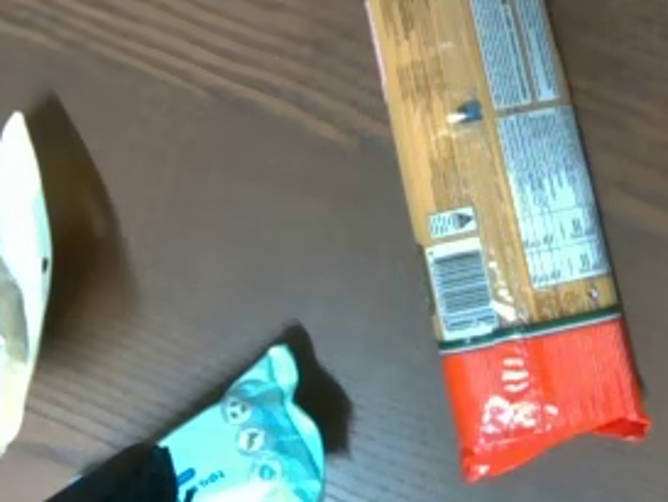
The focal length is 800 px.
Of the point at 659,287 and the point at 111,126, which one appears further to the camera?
the point at 111,126

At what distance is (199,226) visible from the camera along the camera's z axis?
1.340ft

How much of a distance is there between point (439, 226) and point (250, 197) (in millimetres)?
99

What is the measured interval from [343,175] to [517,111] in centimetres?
9.3

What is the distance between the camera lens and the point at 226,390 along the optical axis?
1.323 feet

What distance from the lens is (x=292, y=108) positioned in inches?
15.95

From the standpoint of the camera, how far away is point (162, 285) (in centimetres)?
40.9

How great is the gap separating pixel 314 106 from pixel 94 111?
0.11 meters

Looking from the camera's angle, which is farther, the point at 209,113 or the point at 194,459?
the point at 209,113

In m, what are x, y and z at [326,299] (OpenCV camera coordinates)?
(-0.002, 0.024, 0.399)

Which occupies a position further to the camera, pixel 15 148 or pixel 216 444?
pixel 15 148

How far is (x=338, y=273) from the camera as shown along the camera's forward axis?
0.40m

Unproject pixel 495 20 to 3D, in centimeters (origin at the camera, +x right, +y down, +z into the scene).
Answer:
(7.6, -10.8, 36.2)

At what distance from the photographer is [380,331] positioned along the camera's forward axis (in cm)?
39.5

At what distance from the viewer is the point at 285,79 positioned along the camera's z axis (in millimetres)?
406

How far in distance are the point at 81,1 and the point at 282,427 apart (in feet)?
0.79

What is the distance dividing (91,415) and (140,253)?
0.08m

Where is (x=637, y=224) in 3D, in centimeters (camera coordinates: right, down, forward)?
(15.2, -1.3, 38.2)

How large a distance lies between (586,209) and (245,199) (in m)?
0.17

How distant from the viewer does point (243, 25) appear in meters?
0.41

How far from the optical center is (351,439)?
0.40 meters
